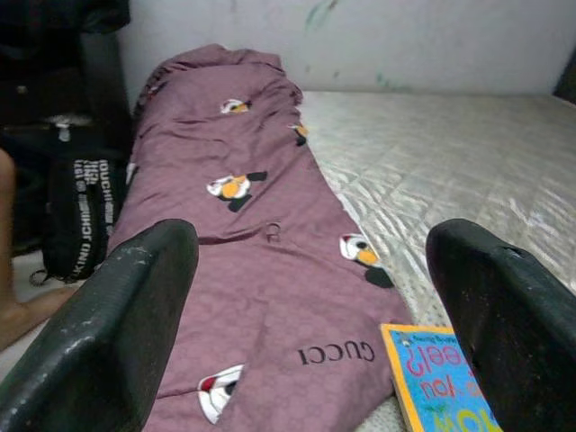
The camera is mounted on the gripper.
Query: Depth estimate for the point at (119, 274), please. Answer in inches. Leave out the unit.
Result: 2.7
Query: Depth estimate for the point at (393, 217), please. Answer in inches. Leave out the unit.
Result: 30.4
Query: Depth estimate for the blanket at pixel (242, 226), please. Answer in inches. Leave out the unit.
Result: 26.9
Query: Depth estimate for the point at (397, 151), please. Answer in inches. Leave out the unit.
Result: 40.9
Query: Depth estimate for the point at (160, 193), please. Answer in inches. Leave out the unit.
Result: 29.9
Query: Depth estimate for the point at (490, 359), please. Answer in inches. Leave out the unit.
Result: 2.9
